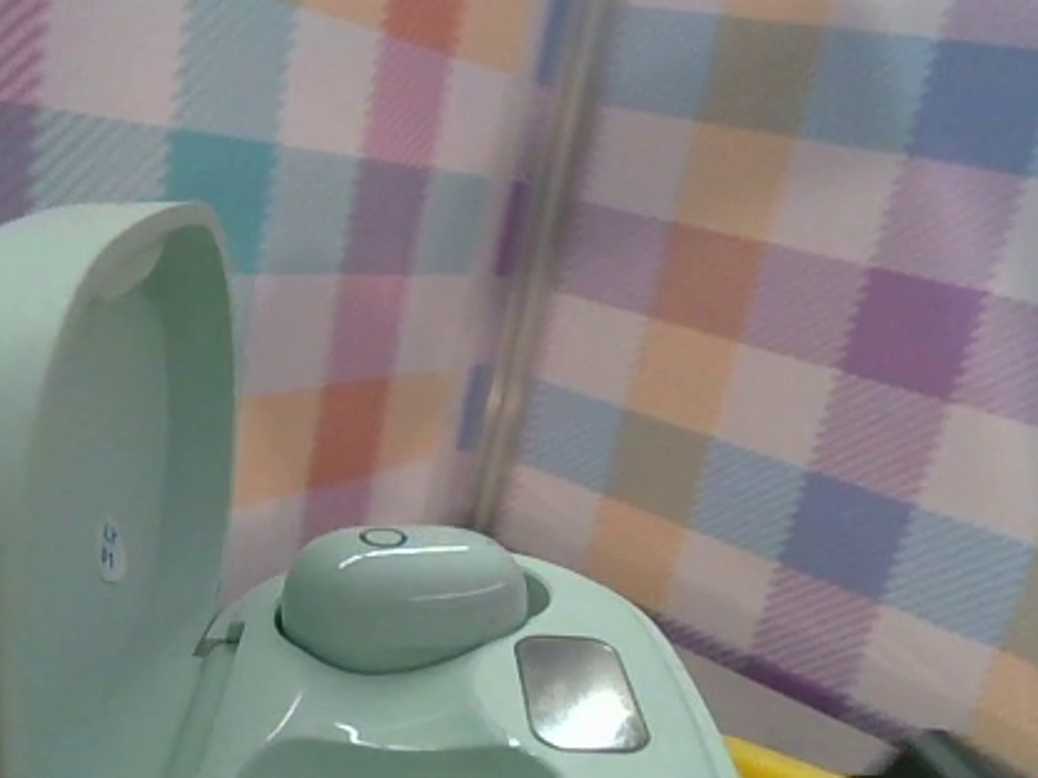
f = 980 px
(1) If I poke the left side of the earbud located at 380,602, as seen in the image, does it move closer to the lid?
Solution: no
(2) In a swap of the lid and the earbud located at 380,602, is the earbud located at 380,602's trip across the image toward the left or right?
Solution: left
